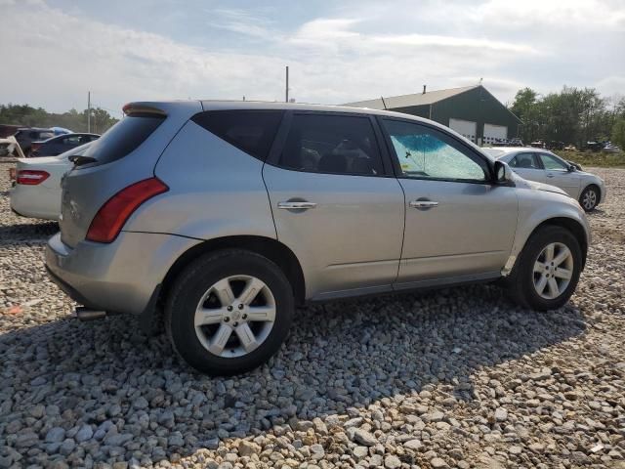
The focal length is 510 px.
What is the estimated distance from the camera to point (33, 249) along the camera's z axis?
686 cm

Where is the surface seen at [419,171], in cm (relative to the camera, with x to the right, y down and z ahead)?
(84, -49, 402)

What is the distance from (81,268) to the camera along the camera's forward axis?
3061 mm

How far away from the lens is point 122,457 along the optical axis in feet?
8.26

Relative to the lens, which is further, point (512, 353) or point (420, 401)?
point (512, 353)

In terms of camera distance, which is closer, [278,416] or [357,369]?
[278,416]

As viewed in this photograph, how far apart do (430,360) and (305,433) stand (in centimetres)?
129

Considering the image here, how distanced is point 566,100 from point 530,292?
268 feet

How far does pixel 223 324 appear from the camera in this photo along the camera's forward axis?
323 cm

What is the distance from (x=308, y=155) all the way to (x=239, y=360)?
145cm

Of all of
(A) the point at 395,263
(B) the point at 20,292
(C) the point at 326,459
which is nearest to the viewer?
(C) the point at 326,459

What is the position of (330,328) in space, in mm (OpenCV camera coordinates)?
(149, 775, 4211)

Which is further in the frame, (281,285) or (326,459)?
(281,285)

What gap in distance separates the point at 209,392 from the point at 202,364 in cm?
17

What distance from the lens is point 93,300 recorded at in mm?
3070

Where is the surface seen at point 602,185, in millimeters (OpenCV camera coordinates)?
(7023, -1196, 12422)

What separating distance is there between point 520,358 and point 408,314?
1.04 metres

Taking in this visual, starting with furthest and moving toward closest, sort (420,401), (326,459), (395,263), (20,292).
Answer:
(20,292), (395,263), (420,401), (326,459)

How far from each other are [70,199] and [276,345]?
1651mm

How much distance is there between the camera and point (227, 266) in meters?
3.16

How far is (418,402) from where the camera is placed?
313 centimetres

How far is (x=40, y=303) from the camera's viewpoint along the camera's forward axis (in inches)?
184

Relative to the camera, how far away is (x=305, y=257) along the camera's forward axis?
3467 millimetres
